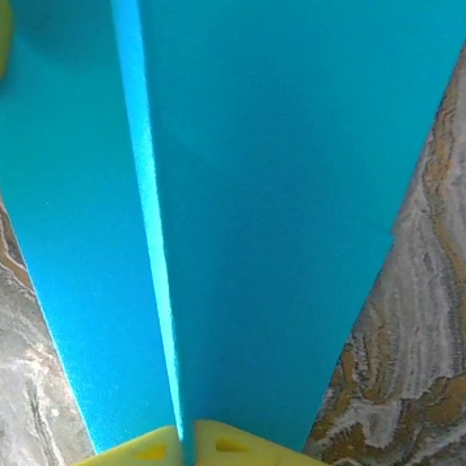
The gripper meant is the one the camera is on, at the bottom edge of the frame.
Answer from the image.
1. What distance lies between the paper @ [289, 136] and the tips of the gripper, in cm? A rough figure will do. Return JSON.
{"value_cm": 6}
